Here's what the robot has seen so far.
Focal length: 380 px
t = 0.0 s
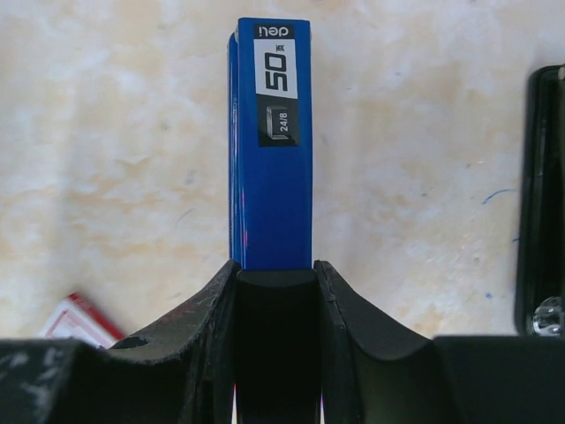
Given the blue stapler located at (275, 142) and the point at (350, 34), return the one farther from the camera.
I think the point at (350, 34).
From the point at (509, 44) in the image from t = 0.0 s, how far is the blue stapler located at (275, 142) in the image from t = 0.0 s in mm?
It's about 167 millimeters.
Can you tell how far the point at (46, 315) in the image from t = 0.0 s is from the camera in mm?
The point at (46, 315) in the image from t = 0.0 s sits about 289 millimeters away.
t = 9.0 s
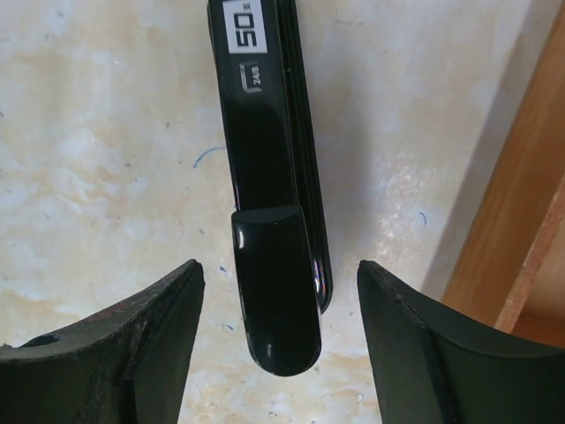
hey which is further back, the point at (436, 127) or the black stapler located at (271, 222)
Probably the point at (436, 127).
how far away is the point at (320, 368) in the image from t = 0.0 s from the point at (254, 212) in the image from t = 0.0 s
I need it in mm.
Somewhere around 53 millimeters.
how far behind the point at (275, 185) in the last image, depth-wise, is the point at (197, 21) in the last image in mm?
by 29 millimeters
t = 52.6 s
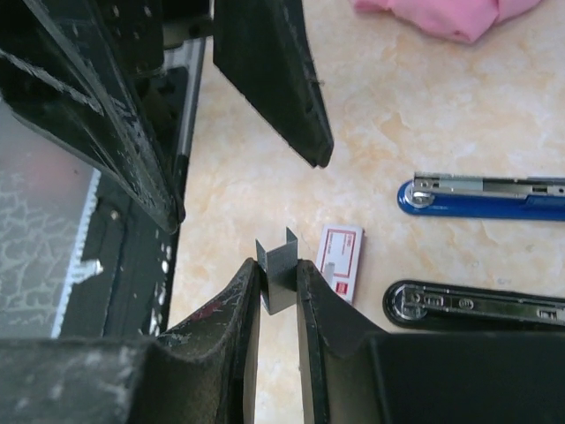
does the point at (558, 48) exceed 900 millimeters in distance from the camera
No
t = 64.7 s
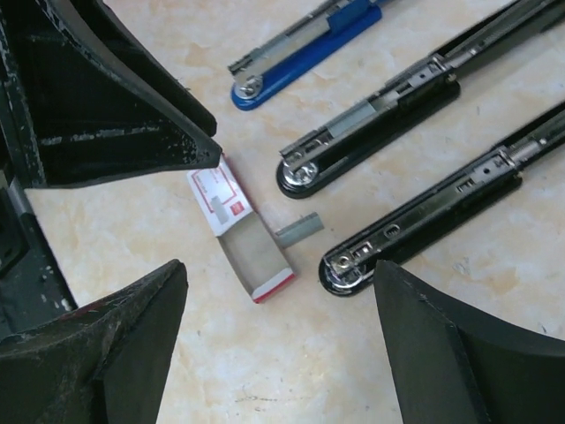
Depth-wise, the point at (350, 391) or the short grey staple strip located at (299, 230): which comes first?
I'd say the point at (350, 391).
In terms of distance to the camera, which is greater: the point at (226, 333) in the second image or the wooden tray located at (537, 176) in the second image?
The point at (226, 333) in the second image.
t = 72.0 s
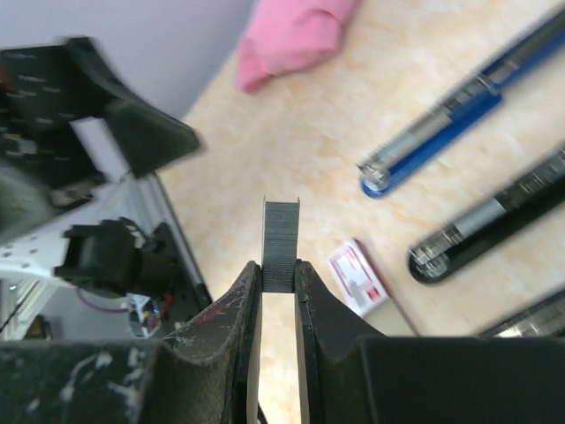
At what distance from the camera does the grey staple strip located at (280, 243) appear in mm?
Depth: 136 millimeters.
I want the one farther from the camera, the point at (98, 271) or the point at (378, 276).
The point at (98, 271) is farther.
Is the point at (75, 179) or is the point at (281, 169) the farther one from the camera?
That's the point at (281, 169).
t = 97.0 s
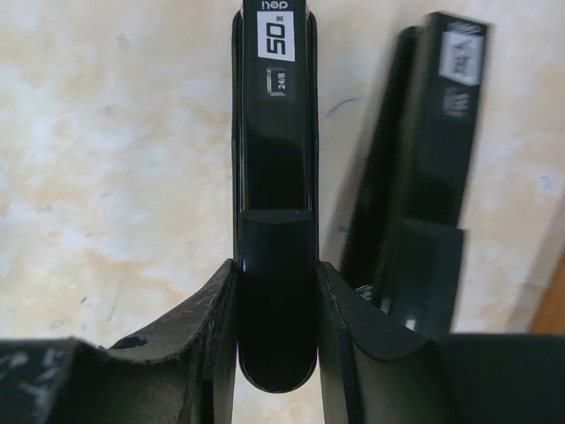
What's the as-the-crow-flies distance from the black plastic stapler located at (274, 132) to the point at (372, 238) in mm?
It comes to 74 millimeters.
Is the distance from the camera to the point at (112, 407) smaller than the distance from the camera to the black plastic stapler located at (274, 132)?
Yes
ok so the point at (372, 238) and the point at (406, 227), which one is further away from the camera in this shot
The point at (372, 238), it's more distant.
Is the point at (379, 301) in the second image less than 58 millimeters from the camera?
No
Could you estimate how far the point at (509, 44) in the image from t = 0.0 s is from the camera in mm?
Roughly 203 millimeters from the viewpoint.
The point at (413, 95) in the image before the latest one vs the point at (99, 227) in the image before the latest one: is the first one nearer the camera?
Yes
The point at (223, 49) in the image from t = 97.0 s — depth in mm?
Depth: 174 millimeters.
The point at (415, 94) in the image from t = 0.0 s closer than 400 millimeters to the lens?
Yes
